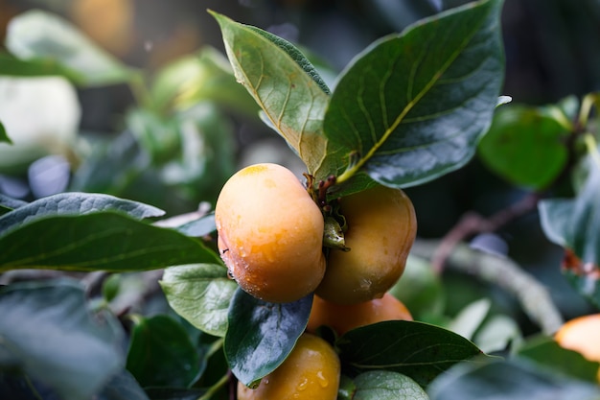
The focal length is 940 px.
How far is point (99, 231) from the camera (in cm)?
39.4
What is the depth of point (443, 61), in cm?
40.6
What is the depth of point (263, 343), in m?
0.446
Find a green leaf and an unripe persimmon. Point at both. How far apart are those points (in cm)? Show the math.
Green leaf: at (281, 87), depth ≈ 43.1 cm
Unripe persimmon: at (270, 233), depth ≈ 40.7 cm
Offset in the image plane ≈ 6.6 cm
Depth offset = 43.1 − 40.7 = 2.4 cm
Total distance = √(offset in the image plane² + depth offset²) = √(6.6² + 2.4²) = 7.0 cm
